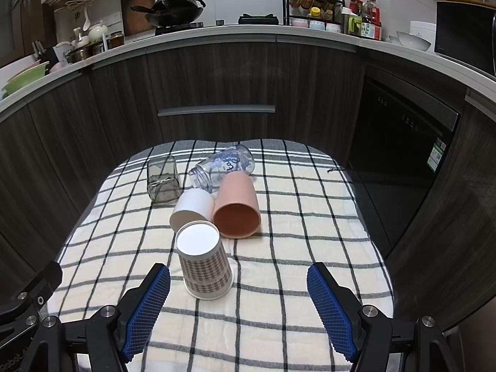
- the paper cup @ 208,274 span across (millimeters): 54
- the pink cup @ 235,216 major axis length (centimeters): 11.7
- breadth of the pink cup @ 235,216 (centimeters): 6.3
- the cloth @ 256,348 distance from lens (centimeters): 23.2
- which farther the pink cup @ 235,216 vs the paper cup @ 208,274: pink cup
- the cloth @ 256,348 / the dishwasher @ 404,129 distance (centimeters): 72.0
